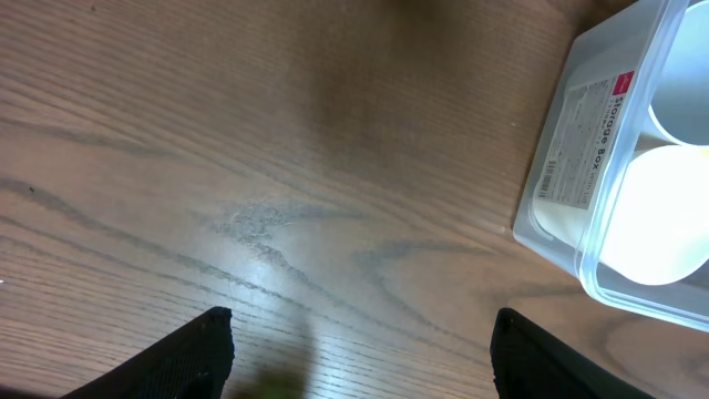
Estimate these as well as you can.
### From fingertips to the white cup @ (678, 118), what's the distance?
roughly 0.235 m

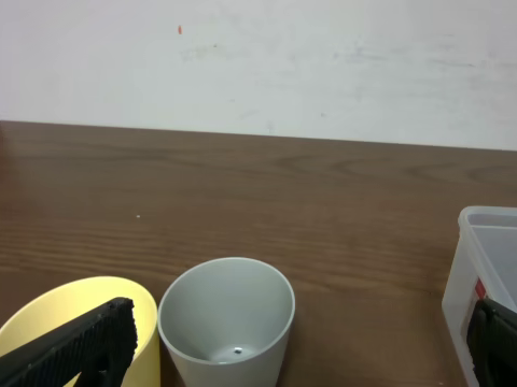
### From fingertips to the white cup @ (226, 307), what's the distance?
roughly 0.171 m

